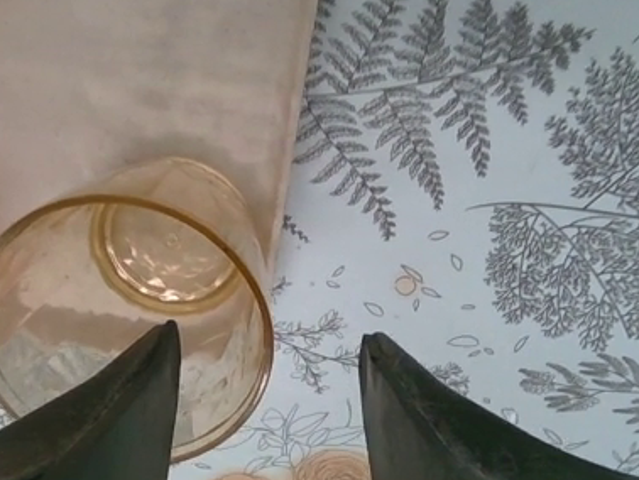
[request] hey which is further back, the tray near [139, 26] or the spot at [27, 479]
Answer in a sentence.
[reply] I'd go with the tray near [139, 26].
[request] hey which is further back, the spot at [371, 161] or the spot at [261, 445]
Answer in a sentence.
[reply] I'd go with the spot at [261, 445].
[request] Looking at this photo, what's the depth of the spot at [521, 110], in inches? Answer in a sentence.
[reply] I'd estimate 8.7 inches.
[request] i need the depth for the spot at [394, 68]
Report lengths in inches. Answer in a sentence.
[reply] The camera is 8.4 inches from the spot at [394, 68].
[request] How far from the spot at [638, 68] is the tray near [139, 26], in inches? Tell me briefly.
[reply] 6.2 inches
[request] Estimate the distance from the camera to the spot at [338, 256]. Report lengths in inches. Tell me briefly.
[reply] Looks like 9.3 inches.
